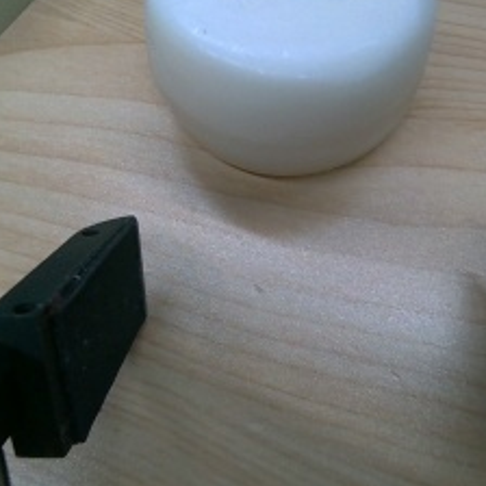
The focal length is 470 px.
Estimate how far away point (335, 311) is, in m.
0.102
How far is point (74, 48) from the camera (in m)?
0.138
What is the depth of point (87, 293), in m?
0.070
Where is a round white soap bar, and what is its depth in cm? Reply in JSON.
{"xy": [291, 46], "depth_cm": 8.7}
